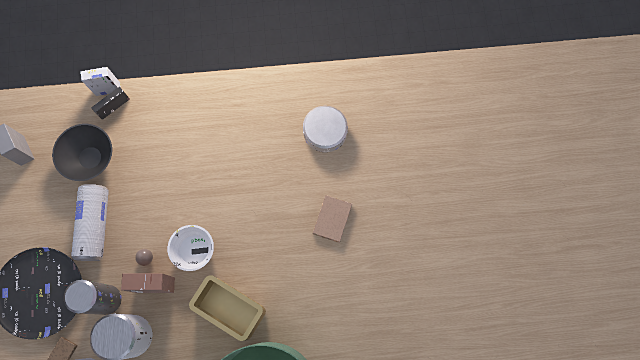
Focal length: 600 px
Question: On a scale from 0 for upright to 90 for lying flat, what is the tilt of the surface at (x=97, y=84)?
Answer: 0 degrees

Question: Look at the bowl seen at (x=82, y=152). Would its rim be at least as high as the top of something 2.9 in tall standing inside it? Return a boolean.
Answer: False

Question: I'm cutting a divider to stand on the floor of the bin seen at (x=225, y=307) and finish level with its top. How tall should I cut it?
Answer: 2.0 in

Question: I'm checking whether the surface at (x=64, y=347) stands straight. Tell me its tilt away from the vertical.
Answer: 89 degrees

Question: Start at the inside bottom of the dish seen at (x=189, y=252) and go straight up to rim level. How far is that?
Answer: 1.2 in

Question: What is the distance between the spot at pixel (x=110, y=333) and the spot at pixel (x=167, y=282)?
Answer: 5.0 in

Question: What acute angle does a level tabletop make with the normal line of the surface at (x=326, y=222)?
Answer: 90 degrees

